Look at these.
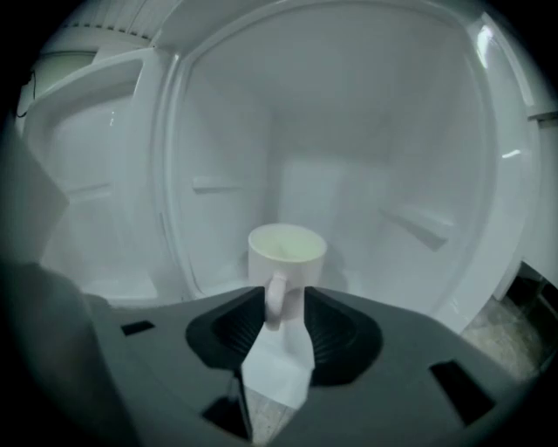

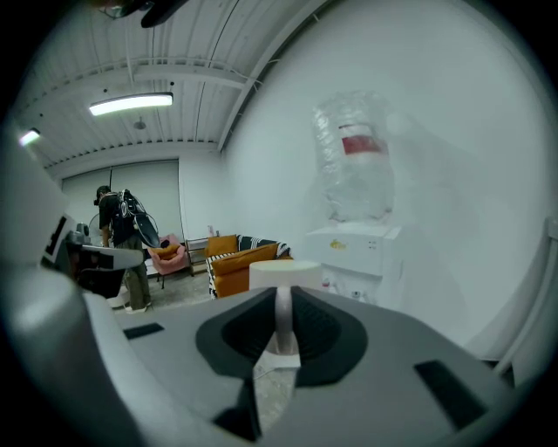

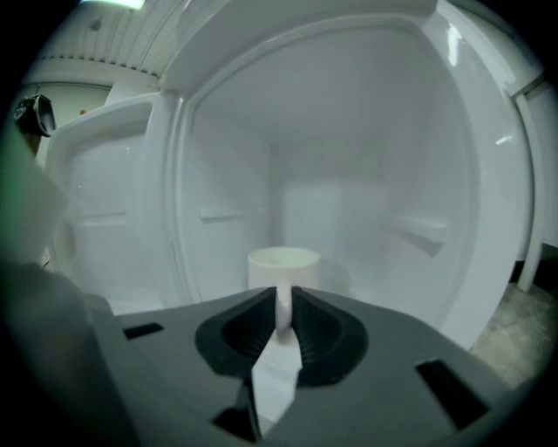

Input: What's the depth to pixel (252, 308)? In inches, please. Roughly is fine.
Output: 3 inches
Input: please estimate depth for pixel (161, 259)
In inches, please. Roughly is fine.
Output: 6 inches
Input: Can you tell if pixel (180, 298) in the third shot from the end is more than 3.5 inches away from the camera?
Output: yes
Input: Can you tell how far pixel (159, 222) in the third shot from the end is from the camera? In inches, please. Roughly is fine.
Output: 5 inches
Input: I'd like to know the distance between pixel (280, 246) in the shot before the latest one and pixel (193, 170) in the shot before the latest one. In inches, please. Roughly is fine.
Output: 115 inches
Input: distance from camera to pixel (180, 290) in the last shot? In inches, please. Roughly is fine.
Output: 6 inches
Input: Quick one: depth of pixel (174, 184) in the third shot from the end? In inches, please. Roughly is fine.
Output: 5 inches
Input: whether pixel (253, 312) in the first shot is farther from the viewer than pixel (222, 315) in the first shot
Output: yes
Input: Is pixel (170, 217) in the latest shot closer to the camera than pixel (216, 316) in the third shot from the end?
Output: no
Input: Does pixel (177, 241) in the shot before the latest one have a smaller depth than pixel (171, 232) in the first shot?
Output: no
